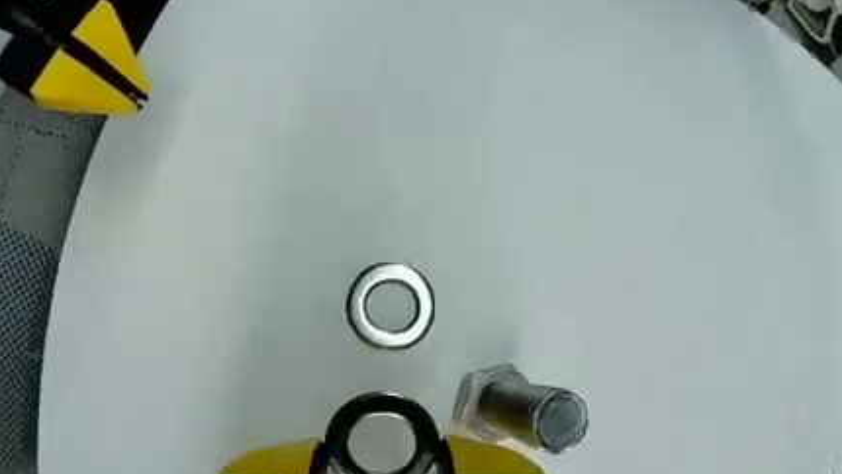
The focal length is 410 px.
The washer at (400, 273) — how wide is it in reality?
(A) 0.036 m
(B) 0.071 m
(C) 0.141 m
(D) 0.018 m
A
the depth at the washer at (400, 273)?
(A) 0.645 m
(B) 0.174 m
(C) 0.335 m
B
